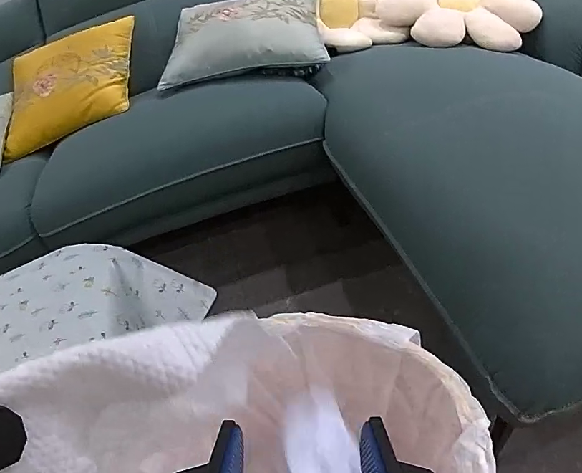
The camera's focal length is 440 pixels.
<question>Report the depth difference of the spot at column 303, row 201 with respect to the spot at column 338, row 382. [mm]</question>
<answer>972 millimeters.</answer>
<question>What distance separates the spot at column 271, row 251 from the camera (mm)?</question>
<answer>1165 millimeters.</answer>
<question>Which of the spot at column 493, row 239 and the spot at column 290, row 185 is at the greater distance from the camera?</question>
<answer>The spot at column 290, row 185.</answer>
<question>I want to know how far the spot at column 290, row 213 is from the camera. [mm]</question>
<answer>1289 millimeters.</answer>
